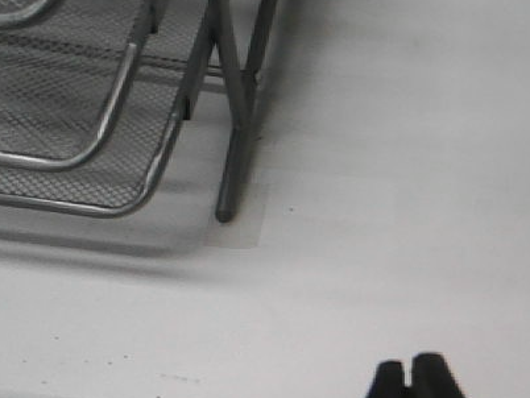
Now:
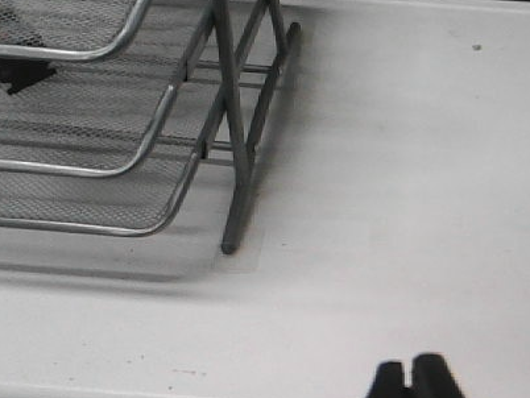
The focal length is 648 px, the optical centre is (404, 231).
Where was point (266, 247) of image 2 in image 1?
[271, 212]
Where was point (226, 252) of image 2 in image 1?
[221, 220]
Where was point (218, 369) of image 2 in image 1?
[213, 376]
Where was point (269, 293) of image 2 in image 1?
[274, 276]
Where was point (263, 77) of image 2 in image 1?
out of view
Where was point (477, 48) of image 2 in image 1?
out of view
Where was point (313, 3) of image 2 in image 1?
out of view
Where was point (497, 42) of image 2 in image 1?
out of view
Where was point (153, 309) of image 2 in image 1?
[137, 292]
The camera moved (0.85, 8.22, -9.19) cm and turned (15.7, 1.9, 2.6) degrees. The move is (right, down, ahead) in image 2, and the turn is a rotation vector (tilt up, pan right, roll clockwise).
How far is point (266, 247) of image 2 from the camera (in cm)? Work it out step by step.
Match in image 1: (271, 212)
Lens distortion: small
Without the rotation = (271, 212) rotated by (-15.7, -1.9, -2.6) degrees = (247, 400)
Parallax in y = 400 - 247 = 153 px
Pixels from centre = 400 - 231 = 169 px
Depth = (focal length * move down - pixels from centre * move ahead) / parallax = (648 * 8.22 - 169 * (-9.19)) / 153 = (5326.56 - (-1553.11)) / 153 = 6879.67 / 153 = 45.0 cm
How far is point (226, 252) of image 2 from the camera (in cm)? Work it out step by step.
Match in image 1: (221, 220)
Lens distortion: small
Without the rotation = (221, 220) rotated by (-15.7, -1.9, -2.6) degrees = (194, 412)
Parallax in y = 412 - 252 = 160 px
Pixels from centre = 412 - 231 = 181 px
Depth = (focal length * move down - pixels from centre * move ahead) / parallax = (648 * 8.22 - 181 * (-9.19)) / 160 = (5326.56 - (-1663.39)) / 160 = 6989.95 / 160 = 43.7 cm
